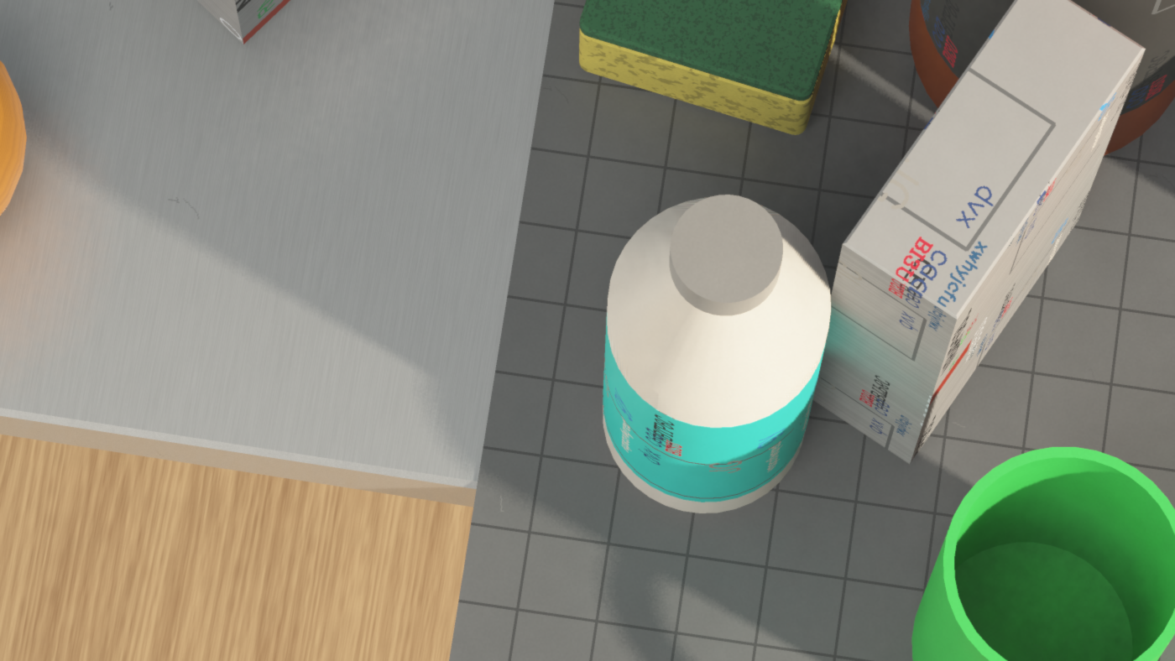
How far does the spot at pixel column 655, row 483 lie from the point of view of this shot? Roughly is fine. 4 feet
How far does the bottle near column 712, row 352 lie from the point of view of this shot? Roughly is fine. 4 feet
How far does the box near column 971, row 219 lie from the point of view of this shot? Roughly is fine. 4 feet
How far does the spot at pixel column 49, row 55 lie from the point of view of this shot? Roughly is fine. 5 feet
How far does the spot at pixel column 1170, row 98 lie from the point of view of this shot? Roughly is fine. 5 feet
